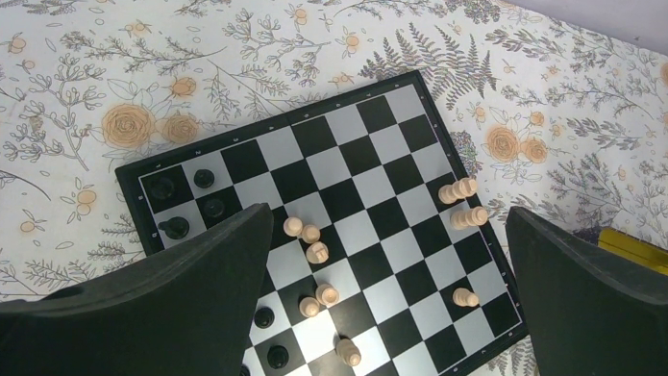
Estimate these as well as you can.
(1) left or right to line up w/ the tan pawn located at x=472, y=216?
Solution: right
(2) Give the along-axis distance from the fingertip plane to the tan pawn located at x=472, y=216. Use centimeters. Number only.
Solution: 11.1
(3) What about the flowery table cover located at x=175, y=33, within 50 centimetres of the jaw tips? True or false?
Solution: True
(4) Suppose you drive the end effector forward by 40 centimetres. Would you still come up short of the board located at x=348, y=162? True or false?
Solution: False
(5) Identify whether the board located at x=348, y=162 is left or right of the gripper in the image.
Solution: left
